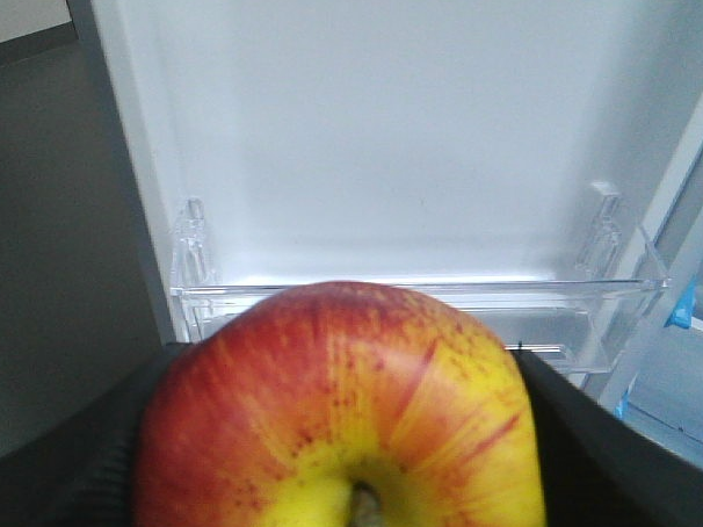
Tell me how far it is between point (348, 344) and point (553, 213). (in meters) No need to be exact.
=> roughly 0.35 meters
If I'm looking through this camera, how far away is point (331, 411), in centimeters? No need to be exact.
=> roughly 9 centimeters
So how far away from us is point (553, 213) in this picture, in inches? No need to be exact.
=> roughly 16 inches
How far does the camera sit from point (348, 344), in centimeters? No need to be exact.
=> roughly 9 centimeters
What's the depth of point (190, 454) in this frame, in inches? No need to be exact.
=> roughly 3 inches
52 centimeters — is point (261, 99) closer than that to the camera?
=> yes
